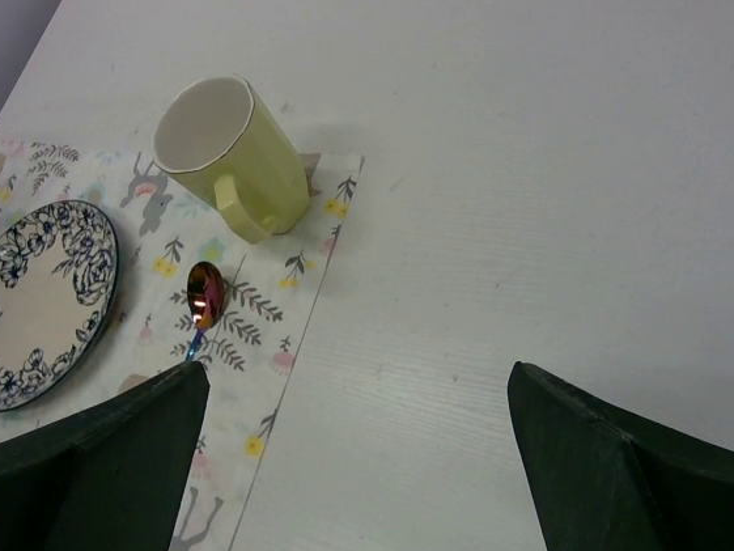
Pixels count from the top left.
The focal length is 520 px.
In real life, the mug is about 12.2 cm long.
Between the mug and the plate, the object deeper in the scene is the plate.
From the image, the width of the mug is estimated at 7.6 cm.
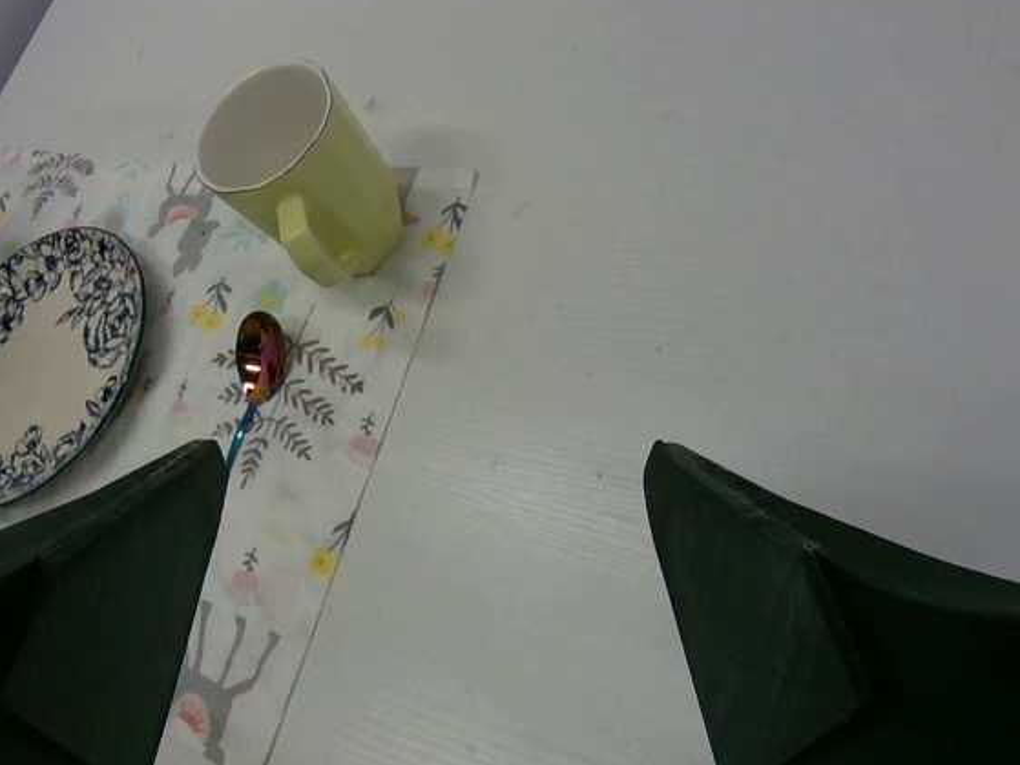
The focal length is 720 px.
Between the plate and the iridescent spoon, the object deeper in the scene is the plate.
